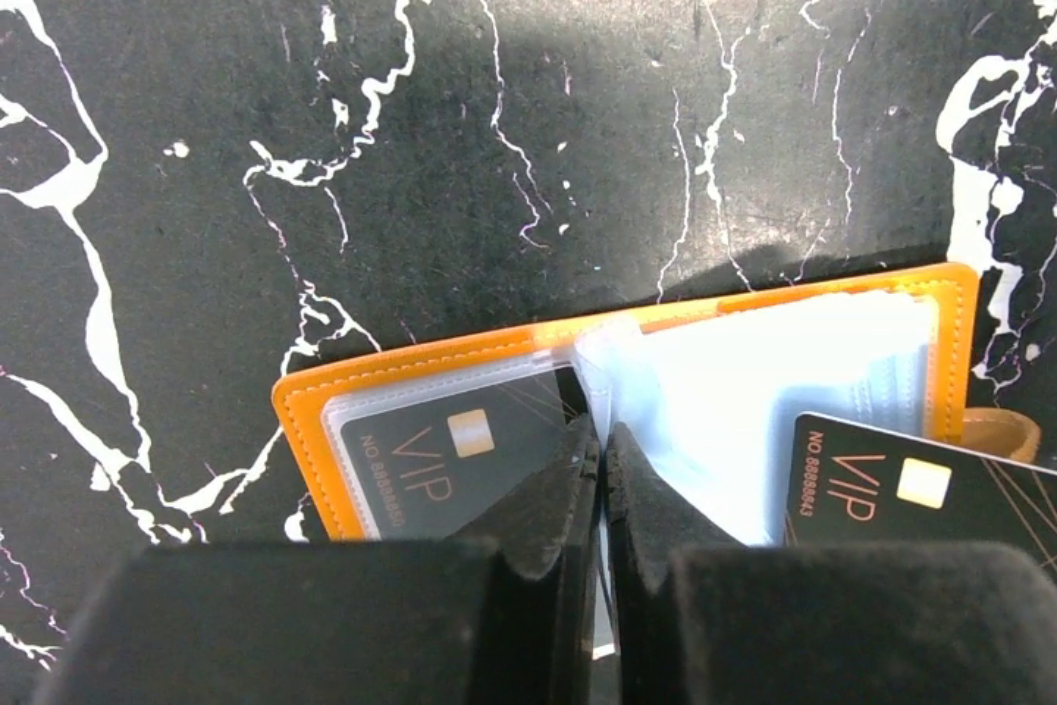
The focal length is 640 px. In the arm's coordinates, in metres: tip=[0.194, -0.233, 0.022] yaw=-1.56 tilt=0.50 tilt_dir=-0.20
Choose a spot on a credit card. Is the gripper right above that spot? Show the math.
Credit card: at (888, 485)
Going straight down, the gripper lands at: (598, 420)
Error right in the image ~ 0.056 m
Error up in the image ~ 0.000 m
Image right, in the arm's axes = (cos(yaw), sin(yaw)) = (cos(-1.56), sin(-1.56)) = (0.011, -1.000)
Image up, in the arm's axes = (-sin(yaw), cos(yaw)) = (1.000, 0.011)
Move = error right * image right + error up * image up = 0.056 * (0.011, -1.000) + 0.000 * (1.000, 0.011) = (0.001, -0.056) m
New position = tip + move = (0.194, -0.233) + (0.001, -0.056) = (0.195, -0.289) m
Length of the move = sqrt(0.001**2 + (-0.056)**2) = 0.056 m
Lined up (within 0.02 m)? 0.056 >= 0.02, so no
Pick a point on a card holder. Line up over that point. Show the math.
Card holder: at (426, 366)
Going straight down, the gripper lands at: (598, 420)
Error right in the image ~ -0.039 m
Error up in the image ~ 0.018 m
Image right, in the arm's axes = (cos(yaw), sin(yaw)) = (cos(-1.56), sin(-1.56)) = (0.011, -1.000)
Image up, in the arm's axes = (-sin(yaw), cos(yaw)) = (1.000, 0.011)
Move = error right * image right + error up * image up = -0.039 * (0.011, -1.000) + 0.018 * (1.000, 0.011) = (0.018, 0.039) m
New position = tip + move = (0.194, -0.233) + (0.018, 0.039) = (0.212, -0.194) m
Length of the move = sqrt(0.018**2 + 0.039**2) = 0.043 m
Already lined up (within 0.02 m)? 0.043 >= 0.02, so no
